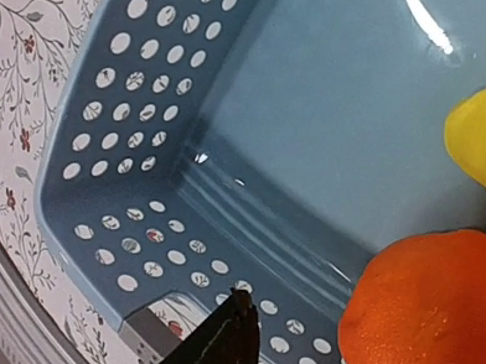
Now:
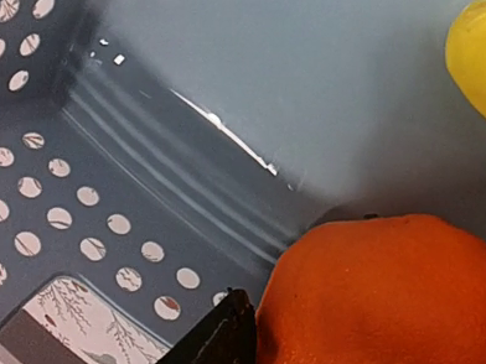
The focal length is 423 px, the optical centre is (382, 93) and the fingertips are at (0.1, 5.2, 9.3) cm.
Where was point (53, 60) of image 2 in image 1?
[174, 151]
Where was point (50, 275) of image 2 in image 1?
[168, 290]
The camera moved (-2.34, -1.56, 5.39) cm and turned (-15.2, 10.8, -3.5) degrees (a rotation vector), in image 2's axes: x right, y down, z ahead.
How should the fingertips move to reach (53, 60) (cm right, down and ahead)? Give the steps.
Same point in image 1: (174, 151)
Lens distortion: too large to triangulate
Depth ~ 12.0 cm
Right of the camera ~ -11.8 cm
Down from the camera ~ -1.2 cm
Offset = (right, down, depth) - fingertips = (-11.8, -1.2, 12.0) - (0.1, 5.2, 9.3) = (-11.9, -6.4, 2.7) cm
Between the fingers? no
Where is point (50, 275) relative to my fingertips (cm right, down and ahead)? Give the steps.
Same point in image 1: (168, 290)
Lens distortion: too large to triangulate
Depth ~ 8.5 cm
Right of the camera ~ -9.3 cm
Down from the camera ~ 5.1 cm
Offset = (right, down, depth) - fingertips = (-9.3, 5.1, 8.5) - (0.1, 5.2, 9.3) = (-9.4, -0.1, -0.8) cm
Between the fingers? no
